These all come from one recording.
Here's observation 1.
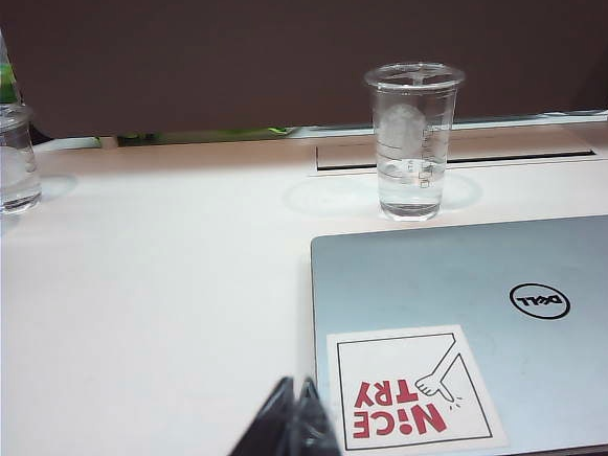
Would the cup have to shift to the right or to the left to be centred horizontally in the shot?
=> left
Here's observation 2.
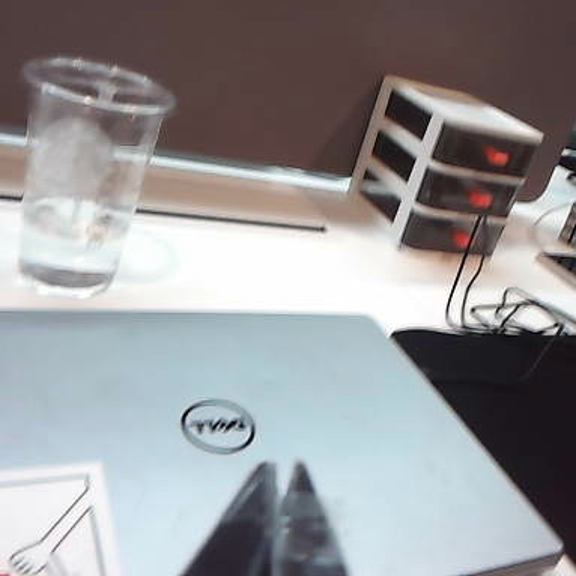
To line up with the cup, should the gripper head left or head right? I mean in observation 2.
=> left
